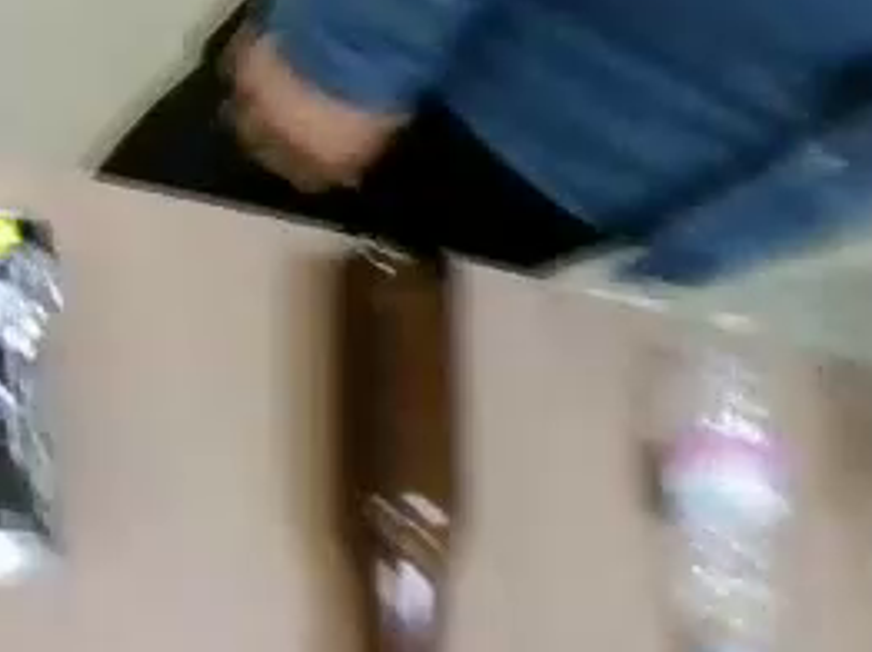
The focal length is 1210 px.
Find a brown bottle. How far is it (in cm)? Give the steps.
Location: (394, 297)
Opposite edges: (341, 499), (457, 497)
Span in the image = √((457 − 341)² + (499 − 497)²) = 116 px
Real span ≈ 4.4 cm
Depth = focal length × real span / span in the image = 1210 × 4.4 / 116 = 45.9 cm
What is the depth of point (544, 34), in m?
0.575
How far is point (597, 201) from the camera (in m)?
0.663
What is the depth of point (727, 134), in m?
0.593
